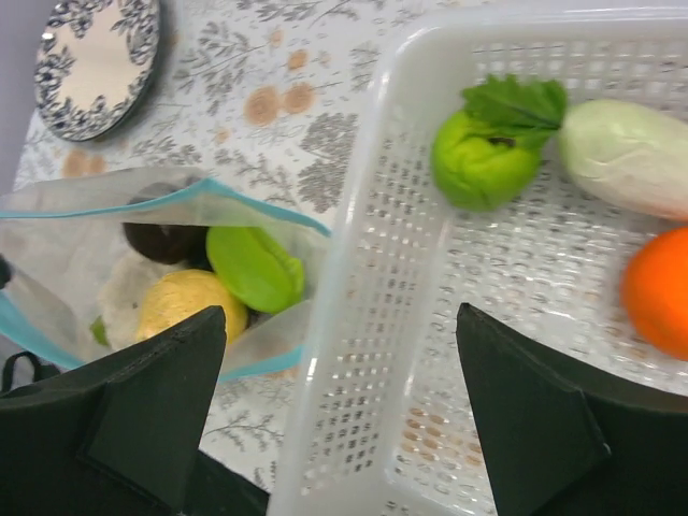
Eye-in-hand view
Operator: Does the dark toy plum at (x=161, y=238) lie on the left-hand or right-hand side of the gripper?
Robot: Left.
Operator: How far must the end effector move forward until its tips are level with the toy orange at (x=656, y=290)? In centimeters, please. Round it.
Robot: 5 centimeters.
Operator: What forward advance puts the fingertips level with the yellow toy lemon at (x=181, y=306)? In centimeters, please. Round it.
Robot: 8 centimeters.
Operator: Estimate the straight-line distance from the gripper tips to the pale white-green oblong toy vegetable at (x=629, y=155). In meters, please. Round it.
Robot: 0.18 meters.
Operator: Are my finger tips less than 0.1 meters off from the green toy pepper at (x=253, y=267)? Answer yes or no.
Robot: No.
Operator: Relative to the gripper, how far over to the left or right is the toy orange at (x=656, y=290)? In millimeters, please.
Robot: Right: 166 millimeters.
